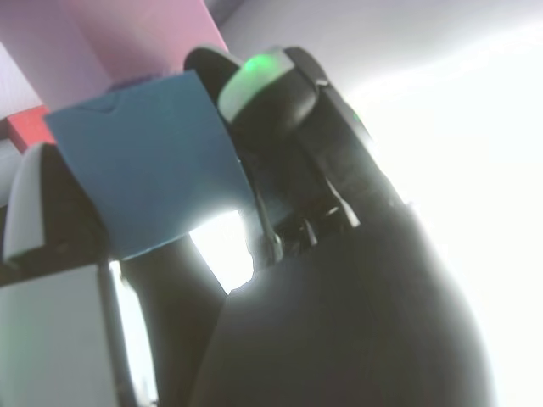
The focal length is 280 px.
Q: Depth to the spot at pixel 69,68, please.
A: About 4.2 in
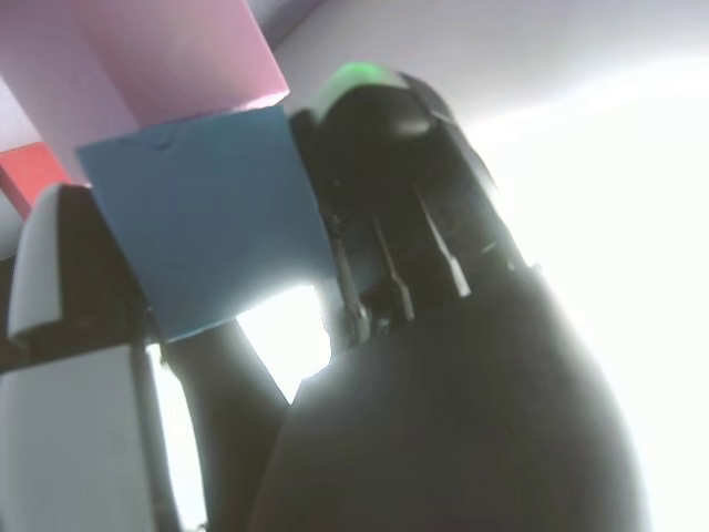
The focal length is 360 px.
Q: Depth to the spot at pixel 139,108, please.
A: About 4.1 in
